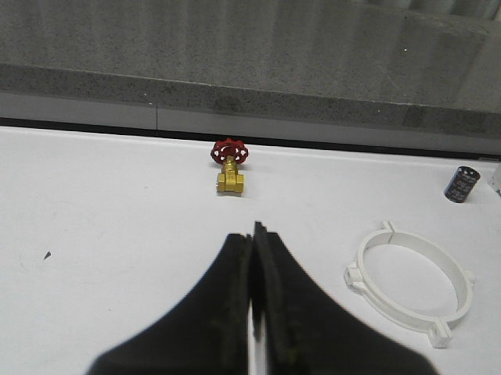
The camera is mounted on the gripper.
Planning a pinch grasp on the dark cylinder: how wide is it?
2.7 cm
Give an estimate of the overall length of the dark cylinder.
5.1 cm
